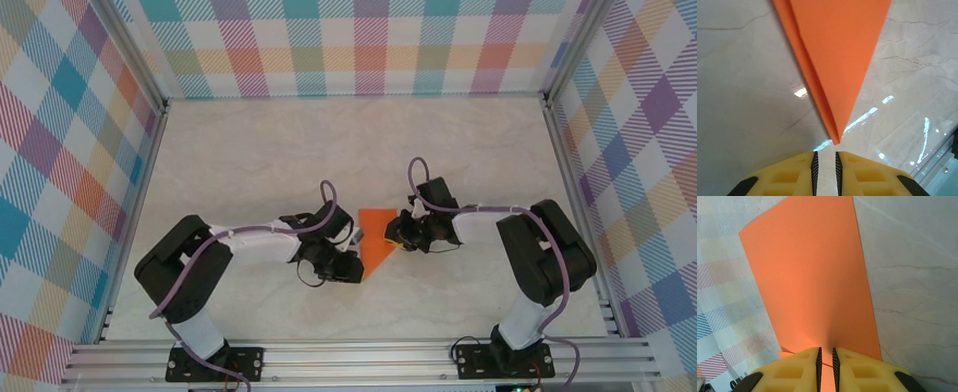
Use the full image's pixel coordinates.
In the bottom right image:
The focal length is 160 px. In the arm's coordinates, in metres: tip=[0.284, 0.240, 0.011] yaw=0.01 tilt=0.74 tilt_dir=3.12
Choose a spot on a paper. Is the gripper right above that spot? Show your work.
Paper: at (815, 278)
Going straight down, the gripper lands at: (832, 351)
Error right in the image: about -0.011 m
Error up in the image: about 0.043 m
Image right, in the arm's axes = (cos(yaw), sin(yaw)) = (cos(0.01), sin(0.01)) = (1.000, 0.010)
Image up, in the arm's axes = (-sin(yaw), cos(yaw)) = (-0.010, 1.000)
Move = error right * image right + error up * image up = -0.011 * (1.000, 0.010) + 0.043 * (-0.010, 1.000) = (-0.011, 0.043) m
Goal = tip + move = (0.284, 0.240) + (-0.011, 0.043) = (0.273, 0.283) m
Distance to move = sqrt((-0.011)^2 + 0.043^2) = 0.044 m
Lined up (within 0.02 m)? 0.044 >= 0.02, so no
